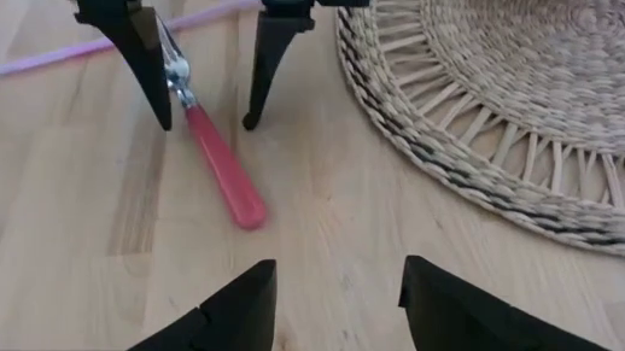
- Ignoring the half of the frame that the pink straw is missing from, which half remains to look at, right or left?
= left
- If this photo were mirrored side-to-side, on which side of centre would the pink straw be: left or right?
= right
- With y measured downward from the top of the image, whose center has the lower y number, the pink straw or the orange handle?
= the pink straw
